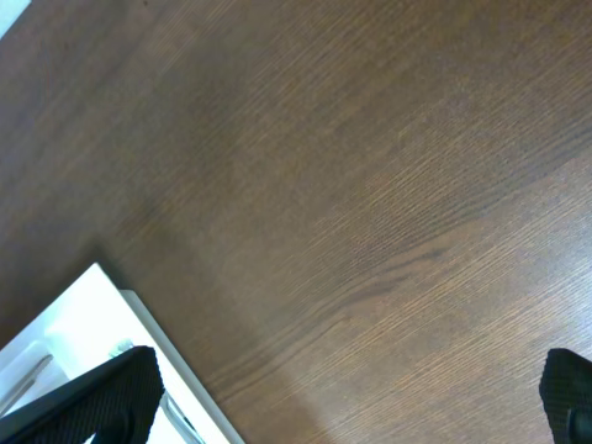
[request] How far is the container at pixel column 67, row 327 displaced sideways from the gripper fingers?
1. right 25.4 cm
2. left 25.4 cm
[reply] 2.
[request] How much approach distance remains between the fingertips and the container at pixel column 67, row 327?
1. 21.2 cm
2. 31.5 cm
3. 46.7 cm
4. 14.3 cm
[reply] 1.
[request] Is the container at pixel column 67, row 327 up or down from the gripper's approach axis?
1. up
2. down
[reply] 2.
